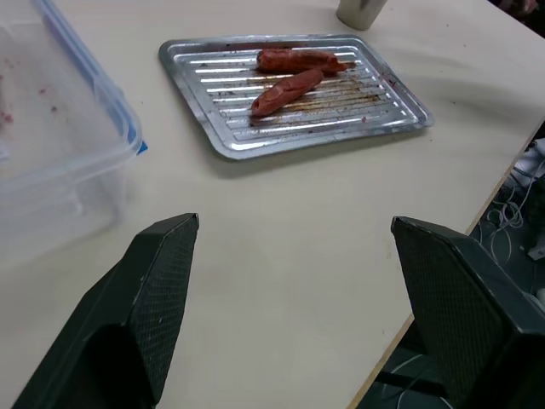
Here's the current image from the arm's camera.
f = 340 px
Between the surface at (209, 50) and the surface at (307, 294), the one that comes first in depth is the surface at (307, 294).
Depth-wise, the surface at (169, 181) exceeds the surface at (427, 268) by 121 mm.
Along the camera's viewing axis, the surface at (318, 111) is 274 mm out.
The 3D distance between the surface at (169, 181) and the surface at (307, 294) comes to 104 mm.
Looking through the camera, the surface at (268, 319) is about 173 mm away.
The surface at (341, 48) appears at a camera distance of 341 mm.
